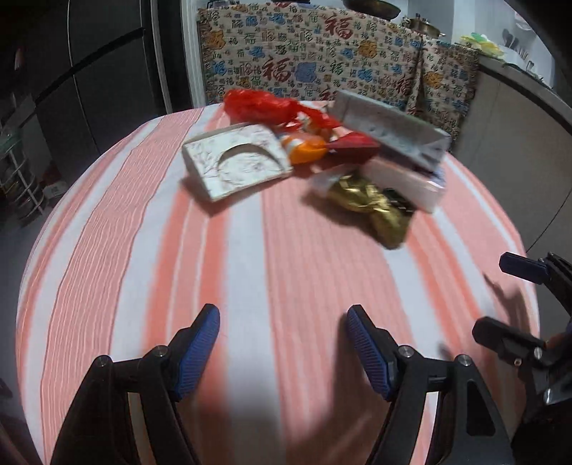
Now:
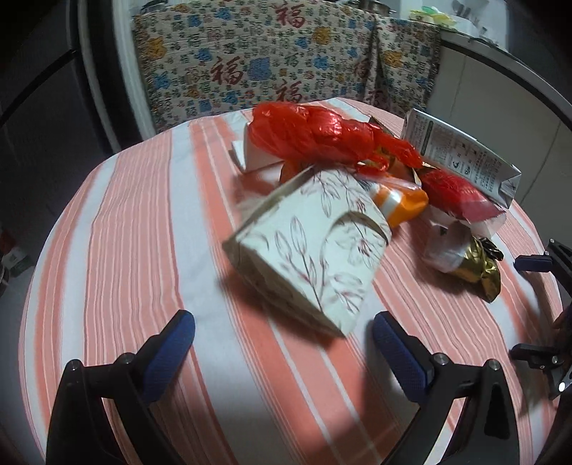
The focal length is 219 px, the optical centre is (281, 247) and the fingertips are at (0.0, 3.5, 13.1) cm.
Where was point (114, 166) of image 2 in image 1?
[158, 123]
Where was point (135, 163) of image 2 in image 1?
[171, 123]
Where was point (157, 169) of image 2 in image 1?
[183, 128]
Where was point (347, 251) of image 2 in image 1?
[242, 165]
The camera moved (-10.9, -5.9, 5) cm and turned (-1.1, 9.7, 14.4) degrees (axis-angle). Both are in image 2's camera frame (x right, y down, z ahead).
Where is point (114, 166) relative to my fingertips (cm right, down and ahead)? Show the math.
In image 1: (158, 123)
Lens distortion: too large to triangulate
Depth by eye: about 20.6 cm
Right of the camera: about -21.5 cm
Down from the camera: about -10.4 cm
Offset = (right, down, depth) - fingertips = (-21.5, -10.4, 20.6) - (0.0, 3.5, 13.1) = (-21.5, -13.9, 7.5) cm
Between the fingers? no
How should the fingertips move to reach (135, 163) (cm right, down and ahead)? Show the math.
In image 1: (171, 123)
Lens distortion: too large to triangulate
Depth by eye: about 20.5 cm
Right of the camera: about -17.5 cm
Down from the camera: about -10.0 cm
Offset = (right, down, depth) - fingertips = (-17.5, -10.0, 20.5) - (0.0, 3.5, 13.1) = (-17.5, -13.5, 7.4) cm
Between the fingers? no
